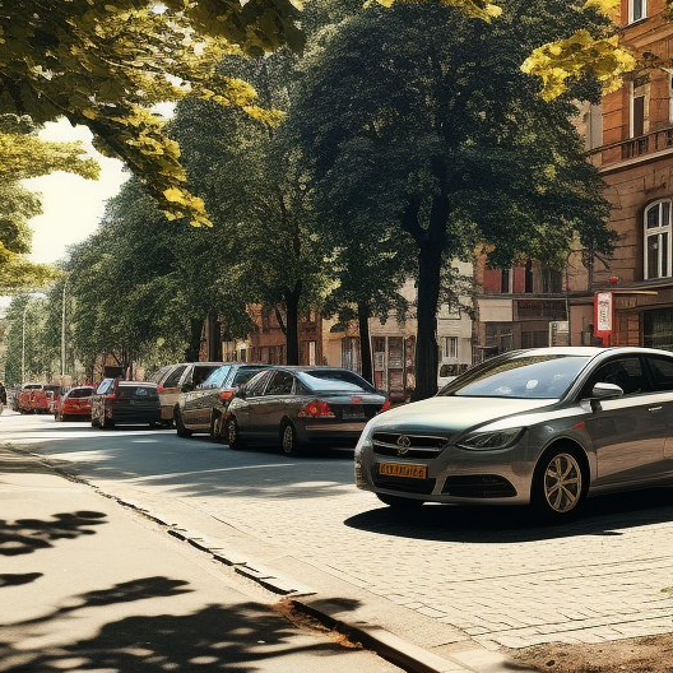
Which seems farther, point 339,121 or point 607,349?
point 339,121

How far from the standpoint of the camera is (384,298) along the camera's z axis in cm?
3832

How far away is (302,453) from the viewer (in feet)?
70.2

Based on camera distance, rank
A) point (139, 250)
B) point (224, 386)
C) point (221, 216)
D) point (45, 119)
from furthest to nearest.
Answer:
point (139, 250) > point (221, 216) > point (224, 386) > point (45, 119)

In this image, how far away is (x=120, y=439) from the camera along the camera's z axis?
3100 cm

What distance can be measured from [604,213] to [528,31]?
18.9ft

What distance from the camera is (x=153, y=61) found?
11.8 m

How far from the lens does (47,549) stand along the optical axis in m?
10.4

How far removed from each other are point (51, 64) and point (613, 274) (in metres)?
39.7

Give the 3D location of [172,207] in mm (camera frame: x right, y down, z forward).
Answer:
(-1502, -1195, 11992)

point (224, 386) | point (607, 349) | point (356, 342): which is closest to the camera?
point (607, 349)

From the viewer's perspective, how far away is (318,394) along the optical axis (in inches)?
819

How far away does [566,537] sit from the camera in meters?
10.1

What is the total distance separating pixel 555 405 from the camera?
436 inches

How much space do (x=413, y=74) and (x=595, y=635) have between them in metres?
27.2

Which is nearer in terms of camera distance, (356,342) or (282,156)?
(282,156)

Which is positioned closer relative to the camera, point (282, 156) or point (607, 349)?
point (607, 349)

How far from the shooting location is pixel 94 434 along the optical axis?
120 ft

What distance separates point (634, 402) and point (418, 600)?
473 cm

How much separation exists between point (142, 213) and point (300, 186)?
12.5 meters

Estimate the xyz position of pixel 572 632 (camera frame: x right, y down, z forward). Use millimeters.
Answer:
(1215, 1525, 6511)

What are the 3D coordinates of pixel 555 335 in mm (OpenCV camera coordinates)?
(10895, -33, 63196)

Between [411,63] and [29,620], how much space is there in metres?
26.3
